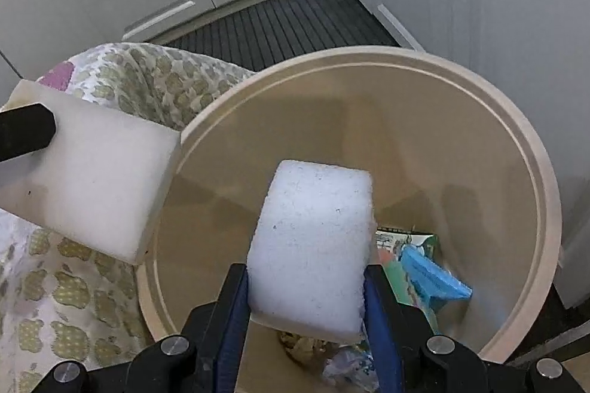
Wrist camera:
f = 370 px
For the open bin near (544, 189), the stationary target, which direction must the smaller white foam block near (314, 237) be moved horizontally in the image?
right
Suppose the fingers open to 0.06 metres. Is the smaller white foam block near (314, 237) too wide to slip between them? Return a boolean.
false
